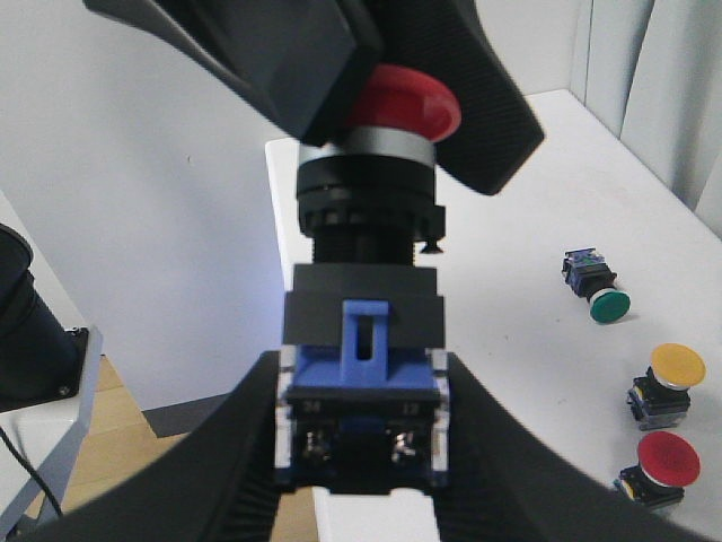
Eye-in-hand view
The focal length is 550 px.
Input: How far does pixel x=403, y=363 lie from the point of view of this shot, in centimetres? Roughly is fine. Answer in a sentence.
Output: From where the picture was taken, pixel x=403, y=363 is about 10 centimetres away.
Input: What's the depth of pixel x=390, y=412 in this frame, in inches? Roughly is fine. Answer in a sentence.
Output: Pixel x=390, y=412 has a depth from the camera of 4 inches.
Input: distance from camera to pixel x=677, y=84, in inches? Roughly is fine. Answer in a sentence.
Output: From the viewpoint of this photo, pixel x=677, y=84 is 25 inches away.
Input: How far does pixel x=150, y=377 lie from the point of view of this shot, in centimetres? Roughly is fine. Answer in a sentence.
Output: In this image, the depth of pixel x=150, y=377 is roughly 117 centimetres.
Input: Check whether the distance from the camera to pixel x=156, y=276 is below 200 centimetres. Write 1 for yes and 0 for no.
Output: 1
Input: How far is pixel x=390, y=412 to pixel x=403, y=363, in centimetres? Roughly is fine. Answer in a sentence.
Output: The real-world distance between pixel x=390, y=412 and pixel x=403, y=363 is approximately 1 centimetre.
